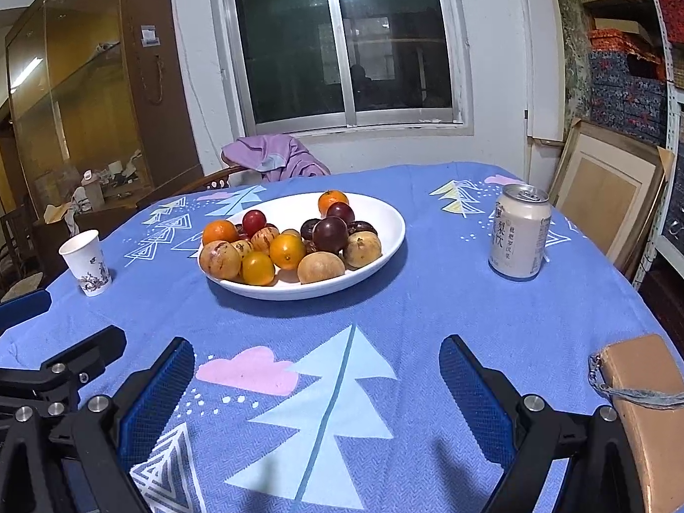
For an arm entering from the right edge of the camera's view, which of the paper cup or the dark brown fruit at x=331, y=238 is first in line?
1. the paper cup
2. the dark brown fruit

2

Scanning the picture right to left like Arabic text, which would you reach first, the red tomato at x=254, y=220 or the paper cup?
1. the paper cup
2. the red tomato

2

